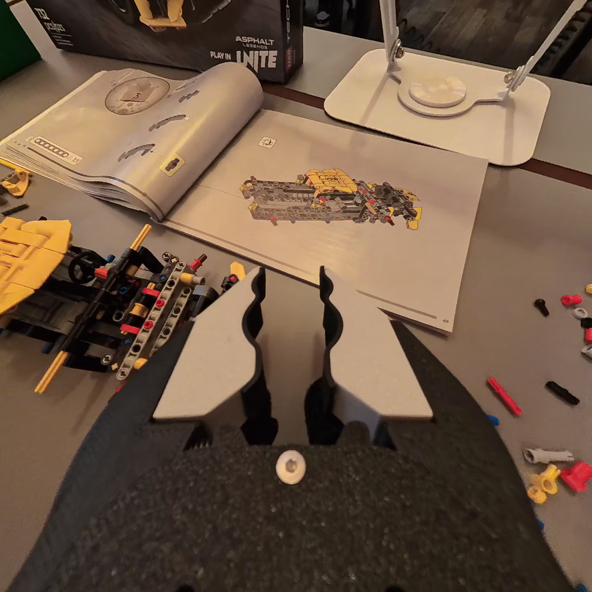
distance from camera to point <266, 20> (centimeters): 27.1
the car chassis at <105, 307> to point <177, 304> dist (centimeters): 4.3
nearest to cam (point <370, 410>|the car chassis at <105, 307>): point <370, 410>
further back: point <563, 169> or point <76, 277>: point <563, 169>
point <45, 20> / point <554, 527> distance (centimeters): 75.2
